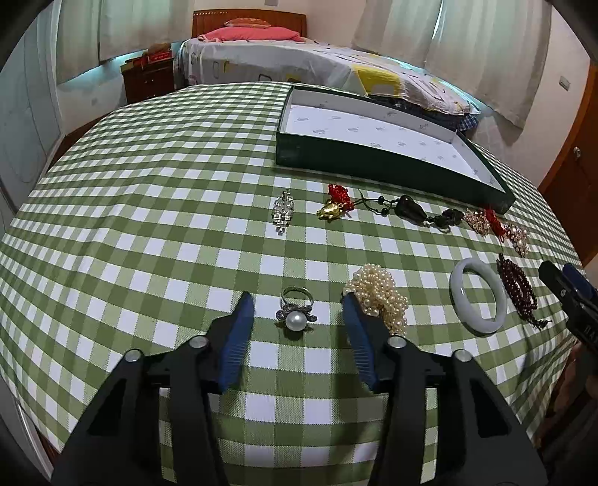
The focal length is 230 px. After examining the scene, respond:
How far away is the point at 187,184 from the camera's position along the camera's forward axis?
0.18 meters

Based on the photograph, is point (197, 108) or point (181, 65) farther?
point (181, 65)

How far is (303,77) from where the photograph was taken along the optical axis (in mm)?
591

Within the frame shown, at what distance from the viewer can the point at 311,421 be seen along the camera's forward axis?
3.49 inches

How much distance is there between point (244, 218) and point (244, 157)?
8.5 cm

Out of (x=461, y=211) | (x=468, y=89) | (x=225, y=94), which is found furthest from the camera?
(x=468, y=89)

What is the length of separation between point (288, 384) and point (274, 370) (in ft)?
0.04

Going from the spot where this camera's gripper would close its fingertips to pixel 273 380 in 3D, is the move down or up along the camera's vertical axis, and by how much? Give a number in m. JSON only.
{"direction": "down", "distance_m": 0.036}

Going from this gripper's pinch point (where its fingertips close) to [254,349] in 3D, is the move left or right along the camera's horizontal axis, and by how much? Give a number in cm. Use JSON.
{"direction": "left", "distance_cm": 2.3}

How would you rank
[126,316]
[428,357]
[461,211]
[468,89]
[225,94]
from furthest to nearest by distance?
[468,89] → [225,94] → [461,211] → [126,316] → [428,357]

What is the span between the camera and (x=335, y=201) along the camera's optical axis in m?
0.18

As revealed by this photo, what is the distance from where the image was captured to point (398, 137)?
31.4 centimetres

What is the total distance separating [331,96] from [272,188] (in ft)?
0.82

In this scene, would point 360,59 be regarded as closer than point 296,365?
No

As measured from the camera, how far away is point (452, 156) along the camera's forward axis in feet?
1.05

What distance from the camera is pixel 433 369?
0.206 ft

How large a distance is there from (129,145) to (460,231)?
16.03 inches

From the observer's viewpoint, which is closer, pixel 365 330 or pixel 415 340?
pixel 365 330

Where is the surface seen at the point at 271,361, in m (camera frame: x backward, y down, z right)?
(-0.107, 0.062, -0.014)

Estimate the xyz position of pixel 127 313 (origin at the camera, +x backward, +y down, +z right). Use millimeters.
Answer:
(-107, 44, -105)

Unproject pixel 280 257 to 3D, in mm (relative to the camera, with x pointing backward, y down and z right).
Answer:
(-150, 10, -12)

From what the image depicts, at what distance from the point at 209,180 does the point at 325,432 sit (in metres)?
0.20

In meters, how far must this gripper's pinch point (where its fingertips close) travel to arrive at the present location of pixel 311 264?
0.03

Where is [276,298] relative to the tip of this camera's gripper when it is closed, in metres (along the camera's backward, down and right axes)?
(-0.001, -0.001, -0.013)

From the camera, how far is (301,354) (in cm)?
11.2

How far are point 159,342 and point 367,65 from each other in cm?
80.1

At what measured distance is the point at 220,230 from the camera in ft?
0.52
